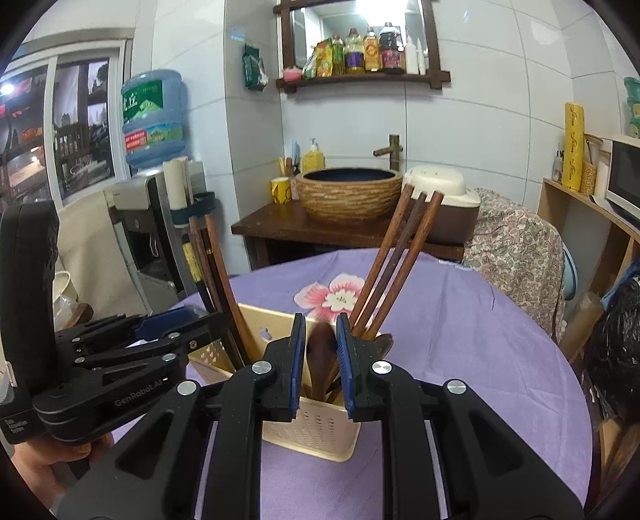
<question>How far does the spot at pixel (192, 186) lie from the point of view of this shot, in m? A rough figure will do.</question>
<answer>0.84 metres</answer>
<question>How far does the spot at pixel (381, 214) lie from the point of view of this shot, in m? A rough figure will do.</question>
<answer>0.77 metres</answer>
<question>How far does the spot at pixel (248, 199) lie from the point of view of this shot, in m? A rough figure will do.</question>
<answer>0.95 metres</answer>
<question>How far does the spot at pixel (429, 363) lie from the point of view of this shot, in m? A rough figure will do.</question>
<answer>0.30 metres</answer>
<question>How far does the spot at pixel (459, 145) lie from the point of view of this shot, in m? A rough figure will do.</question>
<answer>0.85 metres</answer>
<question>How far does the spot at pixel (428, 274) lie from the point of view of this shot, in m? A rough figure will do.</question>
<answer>0.48 metres</answer>
